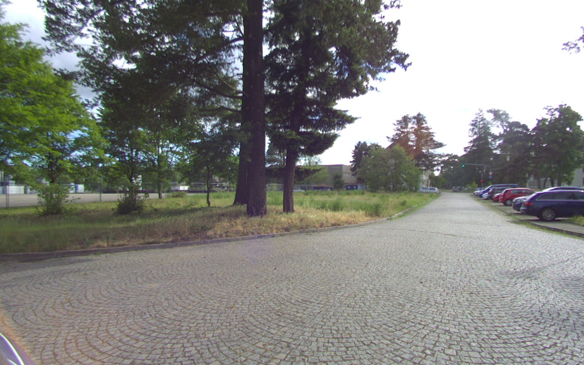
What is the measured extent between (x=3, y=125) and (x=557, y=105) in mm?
89915

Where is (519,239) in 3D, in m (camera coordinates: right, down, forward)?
(6.60, 1.60, 10.12)

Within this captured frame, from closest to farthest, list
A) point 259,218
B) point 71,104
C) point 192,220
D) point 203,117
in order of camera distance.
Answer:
point 192,220 → point 259,218 → point 203,117 → point 71,104

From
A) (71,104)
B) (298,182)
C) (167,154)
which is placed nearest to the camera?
(298,182)

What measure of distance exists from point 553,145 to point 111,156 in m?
71.7

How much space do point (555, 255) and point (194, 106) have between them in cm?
1411

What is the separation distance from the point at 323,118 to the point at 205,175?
8458mm

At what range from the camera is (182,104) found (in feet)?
48.6

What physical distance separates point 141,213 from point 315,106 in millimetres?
10111

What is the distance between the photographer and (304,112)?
14535 mm

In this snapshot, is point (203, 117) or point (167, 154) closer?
point (203, 117)

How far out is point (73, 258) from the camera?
850 cm

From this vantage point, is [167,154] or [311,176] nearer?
[311,176]

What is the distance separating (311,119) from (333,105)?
1.84 meters

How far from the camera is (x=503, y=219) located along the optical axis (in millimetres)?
17264

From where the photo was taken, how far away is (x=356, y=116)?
49.0 feet

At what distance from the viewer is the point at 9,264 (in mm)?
7906

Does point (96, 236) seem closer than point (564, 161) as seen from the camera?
Yes

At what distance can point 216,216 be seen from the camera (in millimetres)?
13183

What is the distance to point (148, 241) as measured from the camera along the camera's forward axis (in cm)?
974

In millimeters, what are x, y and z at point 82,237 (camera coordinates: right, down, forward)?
(-6004, 1520, 10039)

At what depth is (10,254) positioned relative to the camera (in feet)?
28.1

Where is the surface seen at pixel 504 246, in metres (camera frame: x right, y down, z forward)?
(5.30, 1.55, 8.72)
